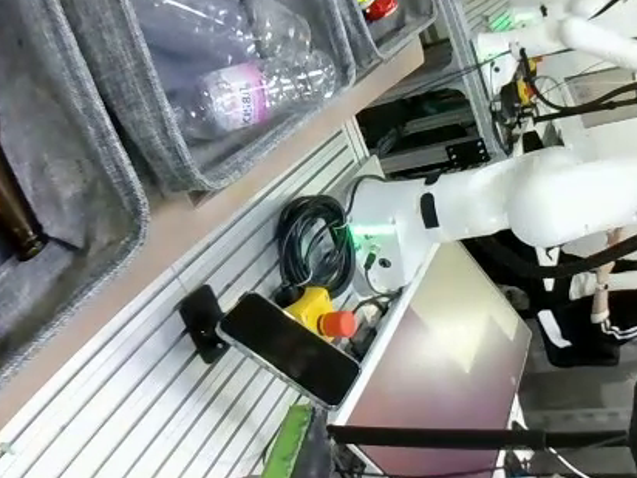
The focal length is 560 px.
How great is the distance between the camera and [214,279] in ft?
2.282

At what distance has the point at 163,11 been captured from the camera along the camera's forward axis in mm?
455

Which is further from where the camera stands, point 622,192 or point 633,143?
point 633,143

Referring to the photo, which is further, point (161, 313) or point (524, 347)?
point (524, 347)

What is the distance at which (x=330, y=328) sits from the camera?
2.476ft

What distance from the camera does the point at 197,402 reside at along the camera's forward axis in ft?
2.113

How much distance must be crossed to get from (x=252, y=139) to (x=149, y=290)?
0.715 feet

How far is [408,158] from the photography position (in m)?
2.089

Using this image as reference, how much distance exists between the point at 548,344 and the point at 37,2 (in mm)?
2718

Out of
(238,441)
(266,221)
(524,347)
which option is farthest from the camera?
(524,347)

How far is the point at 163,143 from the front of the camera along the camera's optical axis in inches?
14.35

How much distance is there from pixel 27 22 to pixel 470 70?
167.6 centimetres

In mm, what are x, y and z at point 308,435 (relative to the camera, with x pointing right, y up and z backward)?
(-3, -44, -121)

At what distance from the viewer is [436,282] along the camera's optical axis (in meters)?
1.079

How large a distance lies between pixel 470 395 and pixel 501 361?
0.157 m

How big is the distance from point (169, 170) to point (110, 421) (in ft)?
1.003

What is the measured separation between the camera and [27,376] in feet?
1.105

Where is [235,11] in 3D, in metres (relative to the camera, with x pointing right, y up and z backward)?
(-0.087, 0.228, -0.532)

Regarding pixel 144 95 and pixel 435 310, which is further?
pixel 435 310

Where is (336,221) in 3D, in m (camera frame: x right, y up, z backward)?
(0.028, 0.027, -0.880)

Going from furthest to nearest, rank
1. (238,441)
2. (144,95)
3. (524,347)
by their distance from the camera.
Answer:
1. (524,347)
2. (238,441)
3. (144,95)

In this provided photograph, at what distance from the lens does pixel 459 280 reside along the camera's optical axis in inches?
44.62

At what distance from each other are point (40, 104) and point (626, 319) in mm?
2714
